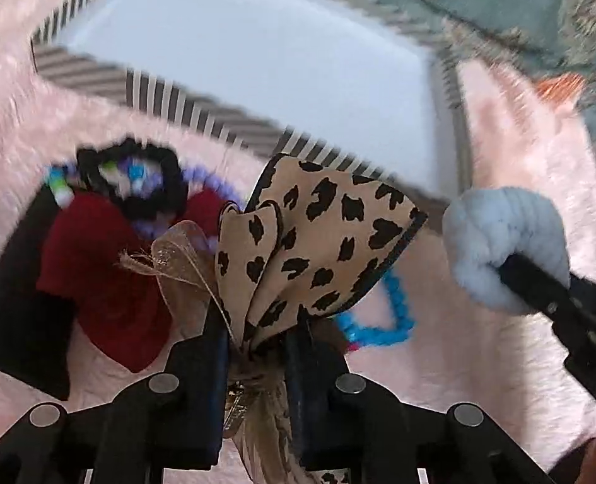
What is the depth value of pixel x=525, y=295? Tell me briefly.
Answer:
Looks like 170 mm.
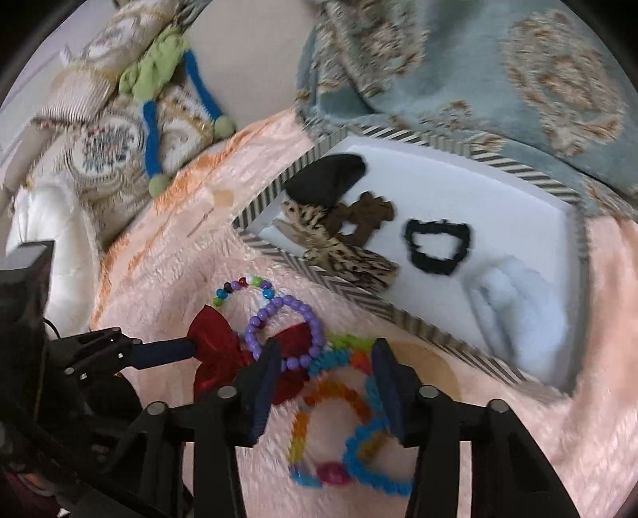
What is the depth value of pixel x=328, y=334? Tell me briefly.
Answer:
Looks like 183 mm.
